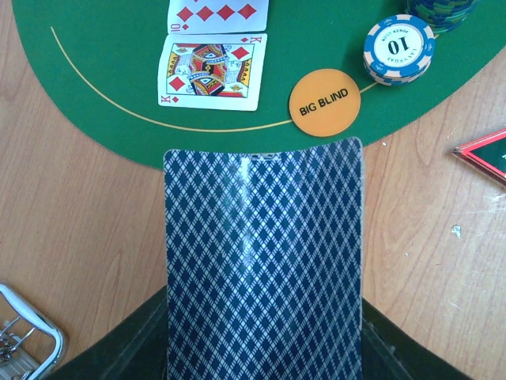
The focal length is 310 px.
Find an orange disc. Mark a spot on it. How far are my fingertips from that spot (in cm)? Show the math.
Where the fingertips would meet: at (254, 304), depth ~ 9.5 cm
Orange disc: at (326, 96), depth ~ 21.6 cm
Forward = object depth - fingertip depth = 21.6 - 9.5 = 12.1 cm
Right of the fingertips ~ 5.2 cm
Down from the fingertips ~ -10.0 cm
Total distance = sqrt(forward**2 + right**2 + down**2) = sqrt(12.1**2 + 5.2**2 + (-10.0)**2) = 16.5 cm
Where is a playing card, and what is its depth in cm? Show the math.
Pixel: (206, 71)
Edges: (210, 108), (213, 35)
Size in the image = sqrt((213 - 210)**2 + (108 - 35)**2) = 73 px
True size ~ 5.9 cm
Depth = focal length * true size / size in the image = 310 * 5.9 / 73 = 25.1 cm
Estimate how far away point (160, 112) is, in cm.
25.3
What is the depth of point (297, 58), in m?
0.227
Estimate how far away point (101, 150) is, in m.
0.267
